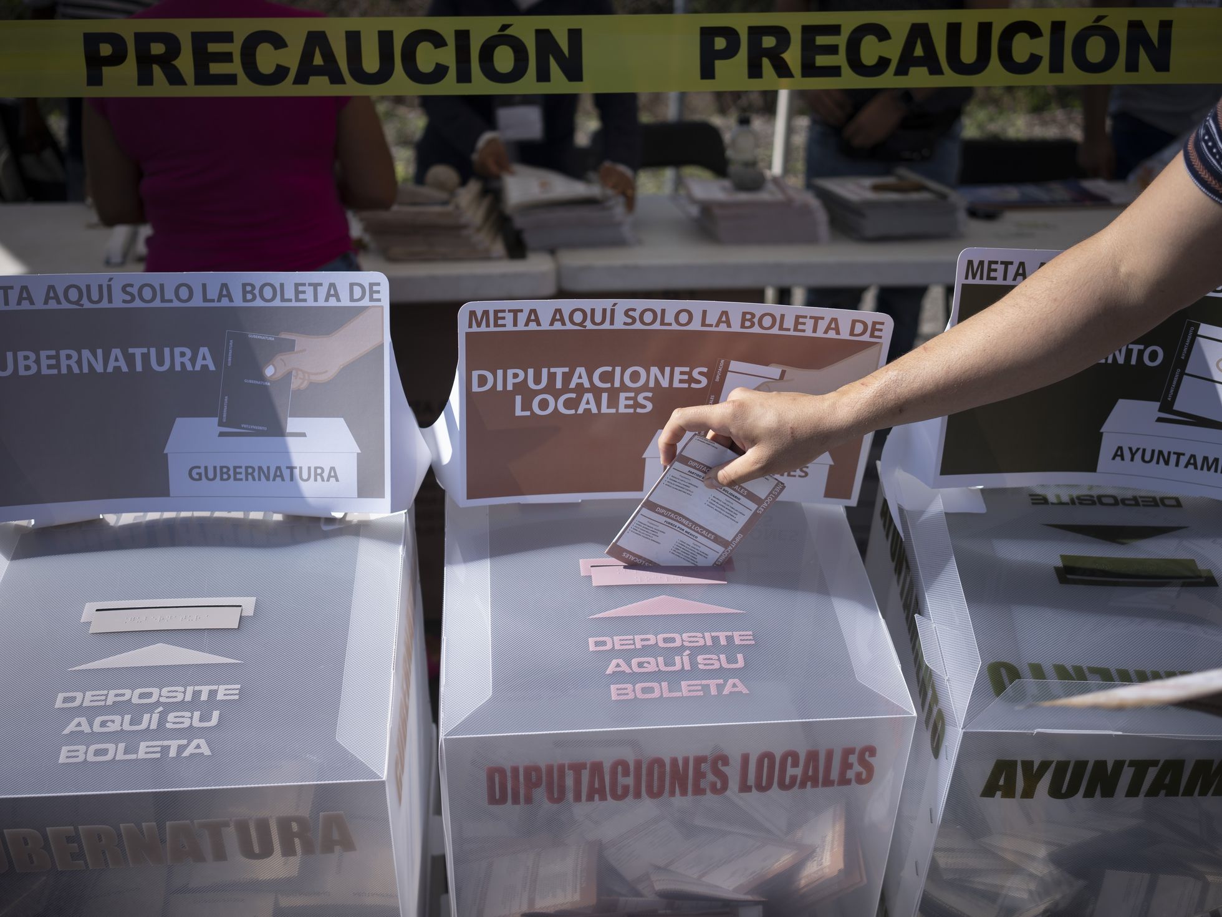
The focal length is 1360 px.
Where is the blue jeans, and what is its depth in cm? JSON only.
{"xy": [841, 166], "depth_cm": 284.5}
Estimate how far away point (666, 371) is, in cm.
132.5
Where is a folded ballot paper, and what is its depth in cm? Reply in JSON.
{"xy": [693, 513], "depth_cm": 127.1}
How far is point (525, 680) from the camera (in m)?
1.19
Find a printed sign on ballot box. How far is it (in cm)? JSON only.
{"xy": [631, 384], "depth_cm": 132.6}
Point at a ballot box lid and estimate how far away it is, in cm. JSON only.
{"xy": [654, 629], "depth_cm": 124.5}
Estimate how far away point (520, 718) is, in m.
1.15
